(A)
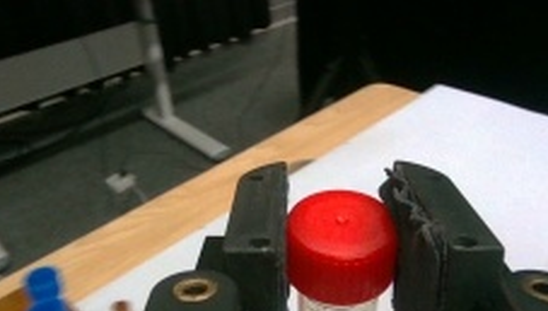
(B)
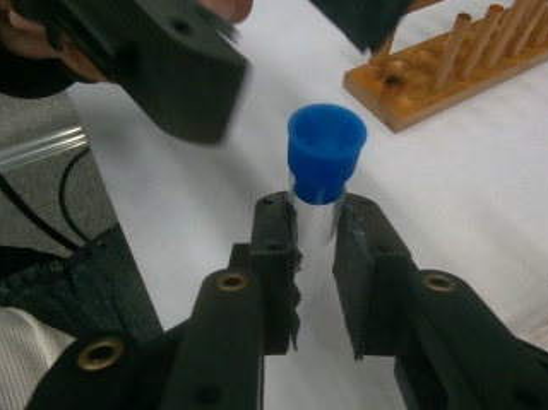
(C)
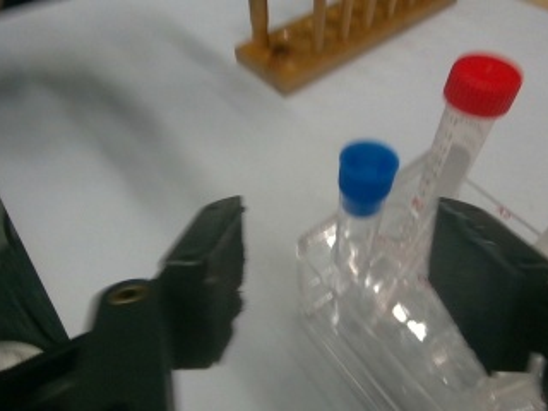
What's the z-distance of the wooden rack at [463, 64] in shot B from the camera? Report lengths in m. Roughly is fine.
Roughly 0.3 m from the viewpoint.
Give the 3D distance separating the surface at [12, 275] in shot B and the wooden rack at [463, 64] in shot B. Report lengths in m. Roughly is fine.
Around 0.4 m.
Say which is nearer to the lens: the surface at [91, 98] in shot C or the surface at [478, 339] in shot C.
The surface at [478, 339] in shot C is closer.
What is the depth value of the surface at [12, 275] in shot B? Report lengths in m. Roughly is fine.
0.3 m.
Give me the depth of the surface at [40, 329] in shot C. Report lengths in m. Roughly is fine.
Its depth is about 0.3 m.
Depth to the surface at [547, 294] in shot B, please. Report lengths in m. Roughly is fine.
About 0.2 m.
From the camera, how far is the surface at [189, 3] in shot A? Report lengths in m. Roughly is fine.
It's about 2.4 m away.
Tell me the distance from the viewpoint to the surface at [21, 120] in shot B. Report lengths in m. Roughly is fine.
About 1.2 m from the camera.
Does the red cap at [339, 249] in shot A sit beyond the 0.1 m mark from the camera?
No.
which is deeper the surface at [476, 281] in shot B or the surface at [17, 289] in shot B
The surface at [17, 289] in shot B, by depth.
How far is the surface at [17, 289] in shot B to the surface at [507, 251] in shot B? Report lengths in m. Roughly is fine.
roughly 0.3 m
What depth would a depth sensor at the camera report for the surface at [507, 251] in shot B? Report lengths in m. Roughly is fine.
Its depth is about 0.2 m.
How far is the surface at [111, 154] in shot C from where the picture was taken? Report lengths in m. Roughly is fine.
Estimated at 0.3 m.
